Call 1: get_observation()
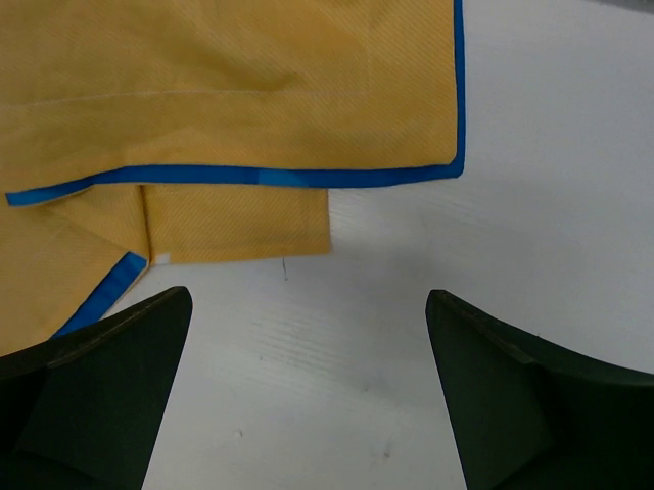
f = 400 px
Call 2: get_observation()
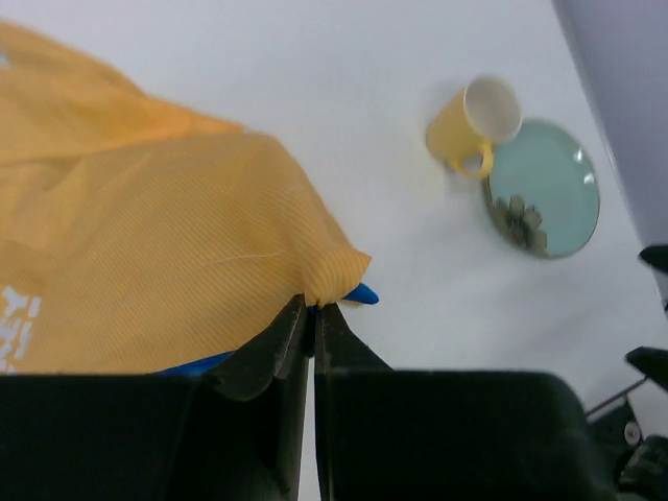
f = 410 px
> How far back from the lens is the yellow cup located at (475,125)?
45.7 cm
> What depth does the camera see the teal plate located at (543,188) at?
55.2 cm
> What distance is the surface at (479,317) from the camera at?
51.3 cm
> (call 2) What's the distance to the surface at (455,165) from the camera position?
51.2 cm
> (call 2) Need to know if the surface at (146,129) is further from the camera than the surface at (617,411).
no
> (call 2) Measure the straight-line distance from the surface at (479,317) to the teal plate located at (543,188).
20.2 cm
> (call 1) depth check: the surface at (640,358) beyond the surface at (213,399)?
no
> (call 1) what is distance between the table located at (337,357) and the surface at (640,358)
17.0 cm
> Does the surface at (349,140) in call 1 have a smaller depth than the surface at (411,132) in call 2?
yes
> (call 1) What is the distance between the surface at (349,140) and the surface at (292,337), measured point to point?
12.4 cm
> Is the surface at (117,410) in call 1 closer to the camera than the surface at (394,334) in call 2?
yes
